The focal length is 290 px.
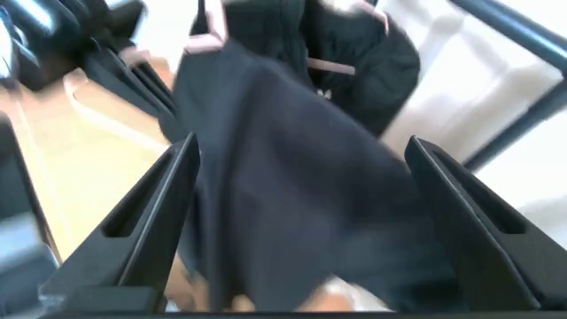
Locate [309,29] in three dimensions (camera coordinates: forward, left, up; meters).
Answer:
(0.560, -0.054, 0.253)

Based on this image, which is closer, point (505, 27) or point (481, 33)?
point (505, 27)

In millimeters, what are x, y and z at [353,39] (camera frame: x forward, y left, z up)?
(546, -135, 229)

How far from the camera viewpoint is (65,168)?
53.28 inches

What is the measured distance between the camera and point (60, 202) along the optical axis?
1267 mm

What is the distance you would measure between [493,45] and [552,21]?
74 mm

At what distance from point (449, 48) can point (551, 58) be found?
9.84 inches

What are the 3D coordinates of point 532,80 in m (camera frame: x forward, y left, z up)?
(0.482, -0.421, 0.135)

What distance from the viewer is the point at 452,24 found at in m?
0.50

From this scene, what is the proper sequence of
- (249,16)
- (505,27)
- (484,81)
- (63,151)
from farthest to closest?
(63,151) > (484,81) > (249,16) > (505,27)

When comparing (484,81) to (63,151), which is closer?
(484,81)

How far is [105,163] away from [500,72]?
155.5 centimetres

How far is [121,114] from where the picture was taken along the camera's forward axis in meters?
1.59

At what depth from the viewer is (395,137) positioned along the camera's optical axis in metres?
0.70

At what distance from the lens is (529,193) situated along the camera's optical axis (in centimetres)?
57.8

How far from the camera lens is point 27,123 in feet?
4.71

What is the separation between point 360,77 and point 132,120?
1.41m

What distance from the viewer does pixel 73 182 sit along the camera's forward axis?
132.8 centimetres

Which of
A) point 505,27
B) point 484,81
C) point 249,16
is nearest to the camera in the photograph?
point 505,27

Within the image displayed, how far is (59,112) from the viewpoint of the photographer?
1.52 m

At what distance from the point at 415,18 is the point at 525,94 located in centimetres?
24.2

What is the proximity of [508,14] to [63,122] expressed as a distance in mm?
1812
